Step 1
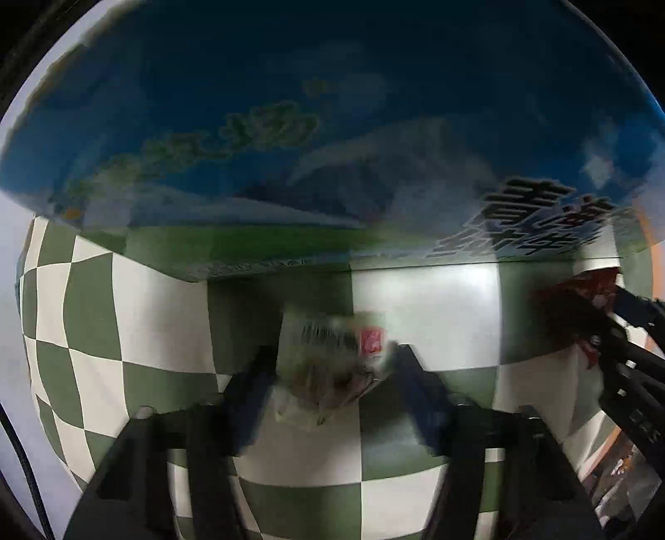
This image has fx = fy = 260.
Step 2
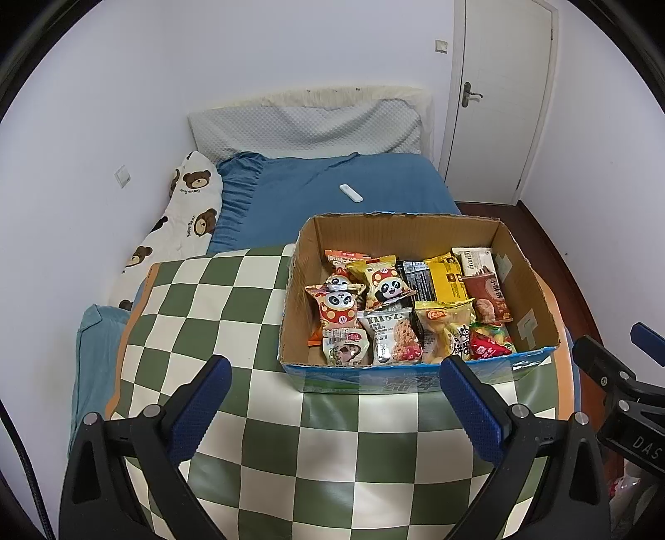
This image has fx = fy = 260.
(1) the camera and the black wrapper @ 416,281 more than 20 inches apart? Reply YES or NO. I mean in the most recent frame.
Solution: NO.
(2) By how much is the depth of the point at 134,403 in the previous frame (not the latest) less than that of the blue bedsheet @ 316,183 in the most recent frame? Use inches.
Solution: 46.1 inches.
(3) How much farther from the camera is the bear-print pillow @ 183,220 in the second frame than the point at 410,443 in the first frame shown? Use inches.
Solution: 37.2 inches.
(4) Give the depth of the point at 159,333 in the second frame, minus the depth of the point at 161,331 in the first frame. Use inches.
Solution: 10.3 inches.
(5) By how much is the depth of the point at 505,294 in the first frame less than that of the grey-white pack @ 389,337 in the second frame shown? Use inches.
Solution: 8.2 inches.
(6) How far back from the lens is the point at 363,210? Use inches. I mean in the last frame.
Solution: 44.8 inches.
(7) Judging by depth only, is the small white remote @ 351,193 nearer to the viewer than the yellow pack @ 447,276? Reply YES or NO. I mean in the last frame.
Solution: NO.
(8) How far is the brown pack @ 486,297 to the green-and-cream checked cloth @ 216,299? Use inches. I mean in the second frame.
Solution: 18.0 inches.
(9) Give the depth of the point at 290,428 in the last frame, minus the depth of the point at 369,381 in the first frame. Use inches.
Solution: 7.1 inches.
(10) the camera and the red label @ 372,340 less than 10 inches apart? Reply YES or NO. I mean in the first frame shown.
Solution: YES.
